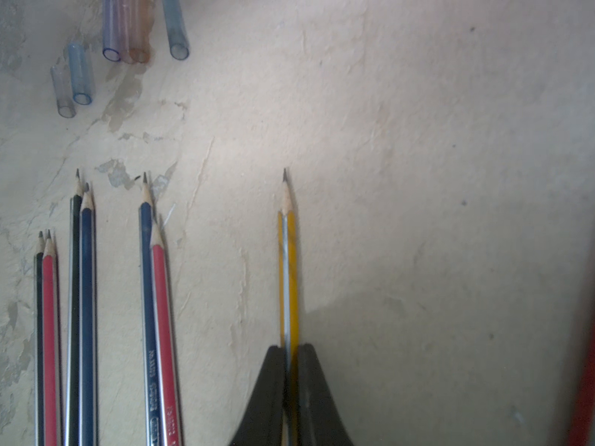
Input: In three-dimensional space, how far apart are point [368, 278] and point [209, 93]? I need it in centimetres. Roughly is fine.
Output: 12
Input: In three-dimensional space, how far apart are point [579, 39] and point [224, 220]? I need it in centimetres. Roughly is fine.
Output: 14
Input: In three-dimensional space, how far apart are point [533, 13] and point [381, 424]? I need it in centimetres. Roughly is fine.
Output: 14
Input: What's the camera's distance to point [368, 278]? I need it in centimetres. Roughly is fine.
Output: 9
Input: I'd like the distance from the camera to point [24, 303]. I need it in centimetres. Roughly is fine.
Output: 18
